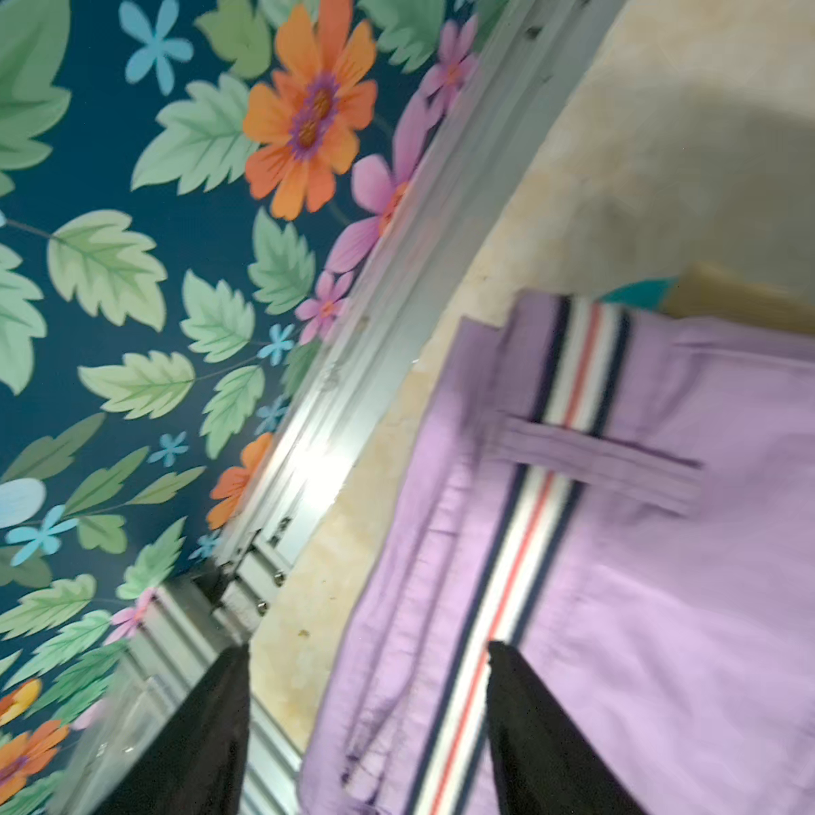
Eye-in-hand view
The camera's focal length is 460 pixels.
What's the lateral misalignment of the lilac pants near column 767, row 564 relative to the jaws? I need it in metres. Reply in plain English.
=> Centering the tool tip on the lilac pants near column 767, row 564 calls for a sideways translation of 0.109m right.
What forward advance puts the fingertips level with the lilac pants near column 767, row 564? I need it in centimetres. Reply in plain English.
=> Along the gripper's pointing direction, the lilac pants near column 767, row 564 lies ahead of the fingertips by 3.3cm.
